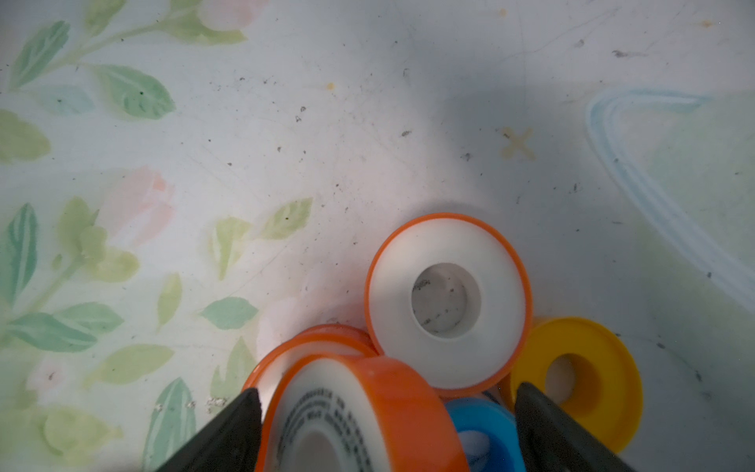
> If a sheet were pulled sideways across the picture so it covered the flat orange-rimmed roll @ column 448, row 302 before the yellow roll @ column 572, row 380, which side would it come from, right or left?
left
> Would someone who claims the yellow roll @ column 572, row 380 lies right of the image centre be mistaken?
no
> Counting pixel rows from the top of the image, which of the yellow roll @ column 572, row 380 or the flat orange-rimmed roll @ column 448, row 302 has the higher row index?
the yellow roll
